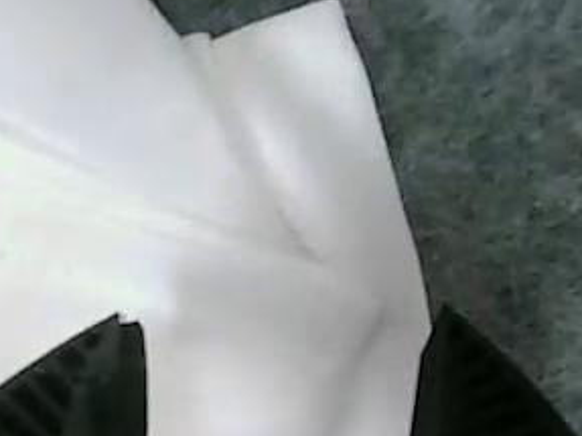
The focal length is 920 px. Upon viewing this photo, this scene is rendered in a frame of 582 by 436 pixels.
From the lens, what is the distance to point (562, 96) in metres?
0.153

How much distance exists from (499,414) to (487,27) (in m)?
0.065

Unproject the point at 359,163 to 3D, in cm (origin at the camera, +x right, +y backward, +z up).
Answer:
(1.1, -14.9, 0.9)

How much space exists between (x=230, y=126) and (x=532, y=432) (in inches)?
2.56

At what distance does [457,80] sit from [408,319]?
4.1 cm

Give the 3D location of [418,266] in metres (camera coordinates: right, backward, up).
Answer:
(0.021, -0.158, -0.008)

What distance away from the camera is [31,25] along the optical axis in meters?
0.135

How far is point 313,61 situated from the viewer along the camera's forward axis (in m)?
0.144

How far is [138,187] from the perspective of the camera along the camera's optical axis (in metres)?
0.145

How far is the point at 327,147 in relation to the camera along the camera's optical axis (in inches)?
5.80

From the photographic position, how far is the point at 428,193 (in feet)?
0.526

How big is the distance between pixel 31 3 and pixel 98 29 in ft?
0.035

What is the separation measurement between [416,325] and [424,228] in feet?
0.055

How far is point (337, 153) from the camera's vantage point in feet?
0.484

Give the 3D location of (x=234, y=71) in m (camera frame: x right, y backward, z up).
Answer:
(-0.009, -0.143, 0.023)

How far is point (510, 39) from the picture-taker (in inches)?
5.84

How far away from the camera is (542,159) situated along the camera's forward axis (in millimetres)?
158

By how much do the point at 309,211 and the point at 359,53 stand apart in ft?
0.085
